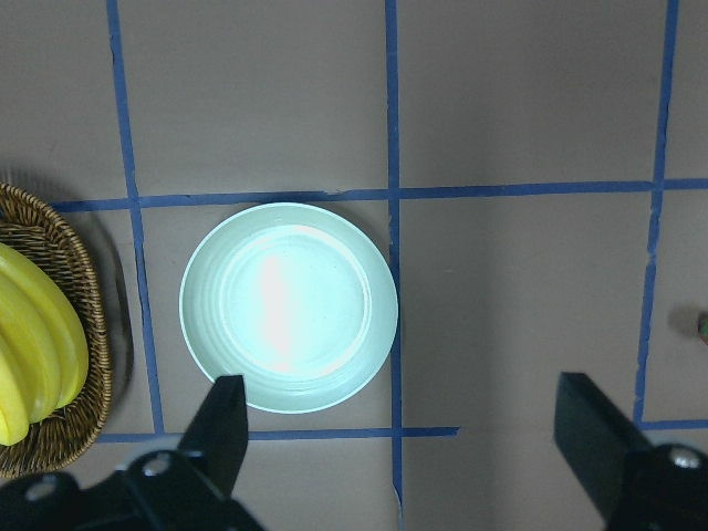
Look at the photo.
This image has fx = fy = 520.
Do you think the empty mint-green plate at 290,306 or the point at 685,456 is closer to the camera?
the point at 685,456
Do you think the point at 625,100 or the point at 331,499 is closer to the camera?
the point at 625,100
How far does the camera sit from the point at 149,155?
46.7 centimeters
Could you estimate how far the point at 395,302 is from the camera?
47.1 centimeters
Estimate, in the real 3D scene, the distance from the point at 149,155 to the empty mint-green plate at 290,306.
18.7 centimeters
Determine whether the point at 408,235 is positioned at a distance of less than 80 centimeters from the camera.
yes
